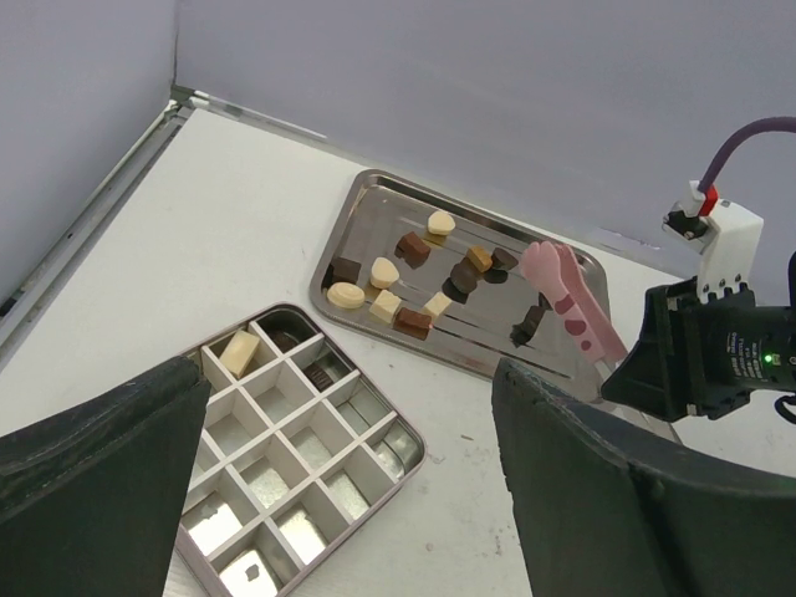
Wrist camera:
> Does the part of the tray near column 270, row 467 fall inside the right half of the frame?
no
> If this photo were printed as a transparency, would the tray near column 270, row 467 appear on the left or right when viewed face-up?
left
